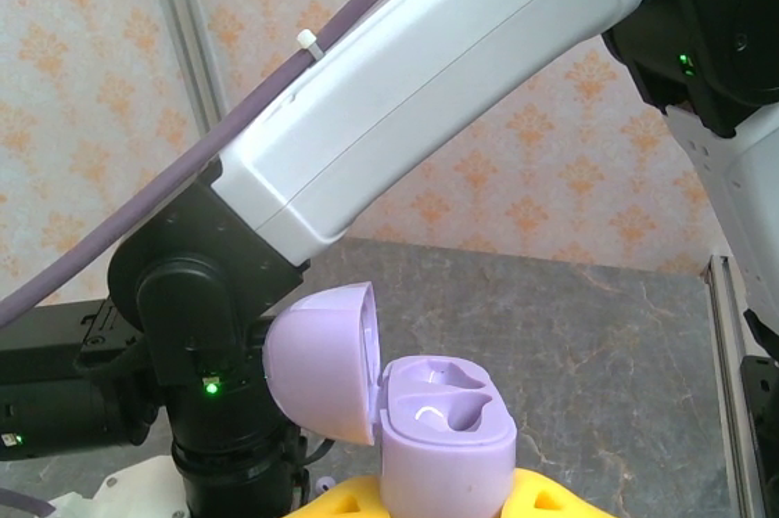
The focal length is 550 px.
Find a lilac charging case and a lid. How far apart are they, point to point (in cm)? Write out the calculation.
Lilac charging case: pixel (435, 410), depth ~ 8.1 cm
Lid: pixel (322, 355), depth ~ 7.5 cm
Offset in the image plane ~ 1.8 cm
Depth offset = 8.1 - 7.5 = 0.6 cm
Distance = sqrt(offset in the image plane**2 + depth offset**2) = sqrt(1.8**2 + 0.6**2) = 1.9 cm
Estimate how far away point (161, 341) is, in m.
0.213
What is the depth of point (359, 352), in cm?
7.4
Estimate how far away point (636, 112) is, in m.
0.641
